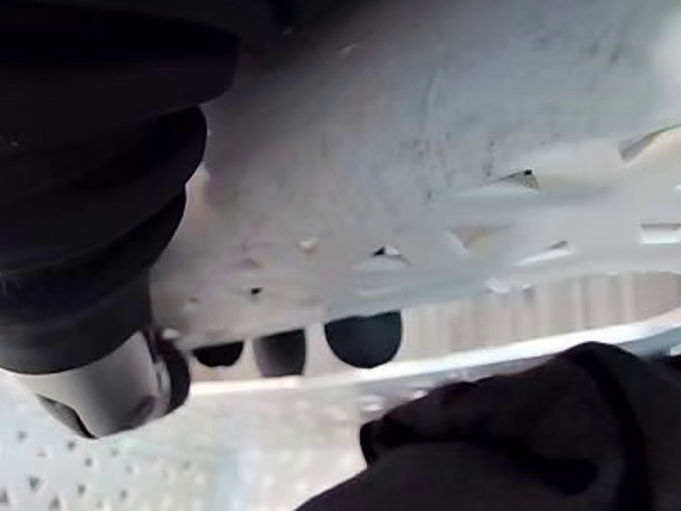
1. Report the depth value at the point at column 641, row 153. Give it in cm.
6.8cm from the camera.
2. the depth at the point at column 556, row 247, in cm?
Estimated at 8.3cm.
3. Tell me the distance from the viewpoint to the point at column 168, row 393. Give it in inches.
Roughly 3.9in.
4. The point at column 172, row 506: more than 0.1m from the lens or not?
Yes
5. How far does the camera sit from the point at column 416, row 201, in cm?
7.3cm, roughly.
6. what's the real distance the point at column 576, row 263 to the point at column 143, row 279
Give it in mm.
roughly 67mm
